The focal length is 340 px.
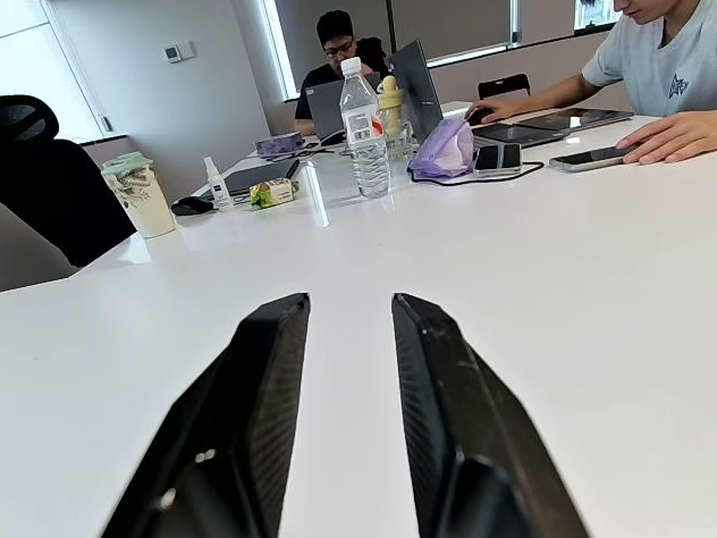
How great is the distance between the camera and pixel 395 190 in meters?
0.615

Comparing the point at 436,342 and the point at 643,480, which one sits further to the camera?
the point at 643,480

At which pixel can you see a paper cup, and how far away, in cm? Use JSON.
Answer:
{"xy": [140, 191], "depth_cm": 62.0}

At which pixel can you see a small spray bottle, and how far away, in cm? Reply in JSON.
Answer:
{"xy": [213, 184], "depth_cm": 75.5}

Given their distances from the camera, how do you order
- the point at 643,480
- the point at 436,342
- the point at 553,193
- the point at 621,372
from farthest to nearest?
the point at 553,193
the point at 621,372
the point at 643,480
the point at 436,342

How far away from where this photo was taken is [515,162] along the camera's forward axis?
58.4 cm

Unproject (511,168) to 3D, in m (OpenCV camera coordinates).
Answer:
(0.248, -0.162, 0.567)

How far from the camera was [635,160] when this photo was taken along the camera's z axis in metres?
0.499

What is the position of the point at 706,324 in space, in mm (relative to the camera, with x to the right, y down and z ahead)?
(227, 36, 218)

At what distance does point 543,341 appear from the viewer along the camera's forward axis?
9.16 inches

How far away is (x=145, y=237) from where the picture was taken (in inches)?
26.60

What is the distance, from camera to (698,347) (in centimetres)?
20.3

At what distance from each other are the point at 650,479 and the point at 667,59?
0.997 m

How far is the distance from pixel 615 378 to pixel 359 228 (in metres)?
0.355

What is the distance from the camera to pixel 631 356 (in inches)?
8.15

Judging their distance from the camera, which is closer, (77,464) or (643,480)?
(643,480)

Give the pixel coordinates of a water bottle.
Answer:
(364, 131)

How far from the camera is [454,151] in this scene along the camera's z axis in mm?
617

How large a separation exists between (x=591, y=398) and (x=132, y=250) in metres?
0.707

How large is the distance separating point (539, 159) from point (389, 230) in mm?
333
